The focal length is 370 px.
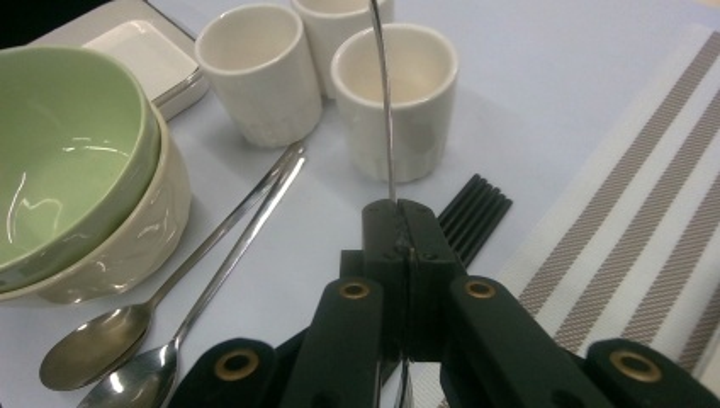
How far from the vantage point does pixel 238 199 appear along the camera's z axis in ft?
0.768

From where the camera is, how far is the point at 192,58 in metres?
0.293

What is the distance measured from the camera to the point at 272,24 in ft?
0.739

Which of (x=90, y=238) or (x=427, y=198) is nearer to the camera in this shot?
(x=90, y=238)

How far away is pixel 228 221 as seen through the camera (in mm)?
227

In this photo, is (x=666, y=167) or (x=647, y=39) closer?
(x=666, y=167)

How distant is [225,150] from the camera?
256 mm

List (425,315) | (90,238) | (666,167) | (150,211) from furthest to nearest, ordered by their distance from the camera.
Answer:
(666,167), (150,211), (90,238), (425,315)

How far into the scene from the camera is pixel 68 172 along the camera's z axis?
0.699 ft

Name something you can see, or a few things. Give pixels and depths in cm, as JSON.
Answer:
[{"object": "thin metal utensil handle", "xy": [388, 109], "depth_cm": 17.0}]

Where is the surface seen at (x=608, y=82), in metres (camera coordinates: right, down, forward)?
(0.173, -0.085, 0.255)

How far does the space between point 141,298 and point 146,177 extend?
8.3cm

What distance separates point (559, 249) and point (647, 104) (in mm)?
129

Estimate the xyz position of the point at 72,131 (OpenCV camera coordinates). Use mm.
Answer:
(-164, -41, 209)

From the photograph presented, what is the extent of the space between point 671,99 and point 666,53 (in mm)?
46

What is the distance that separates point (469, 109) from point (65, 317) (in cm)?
27.7

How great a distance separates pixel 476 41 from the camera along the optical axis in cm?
28.8

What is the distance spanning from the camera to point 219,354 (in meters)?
0.057
